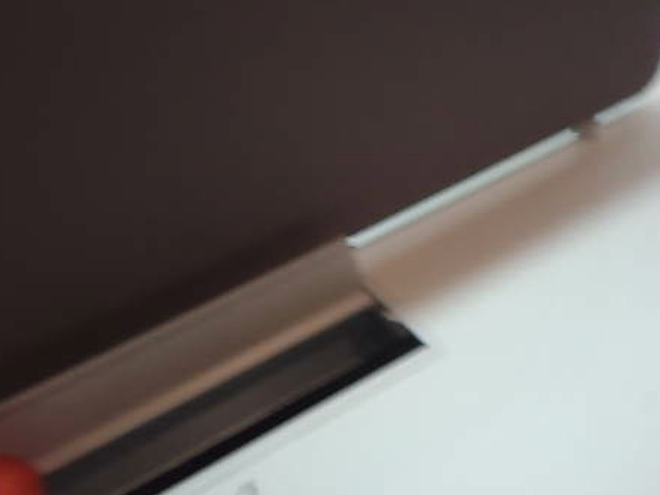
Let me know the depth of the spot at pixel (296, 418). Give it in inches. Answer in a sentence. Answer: The spot at pixel (296, 418) appears at a camera distance of 19.7 in.
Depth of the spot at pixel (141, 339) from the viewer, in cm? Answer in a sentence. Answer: The spot at pixel (141, 339) appears at a camera distance of 51.7 cm.
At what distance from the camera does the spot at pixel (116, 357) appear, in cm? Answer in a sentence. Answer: The camera is separated from the spot at pixel (116, 357) by 51.2 cm.
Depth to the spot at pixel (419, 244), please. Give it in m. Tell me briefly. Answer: The depth of the spot at pixel (419, 244) is 0.638 m.
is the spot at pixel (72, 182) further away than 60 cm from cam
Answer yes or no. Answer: no
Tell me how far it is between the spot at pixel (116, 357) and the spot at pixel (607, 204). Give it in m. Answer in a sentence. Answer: The actual distance between the spot at pixel (116, 357) and the spot at pixel (607, 204) is close to 0.457 m.
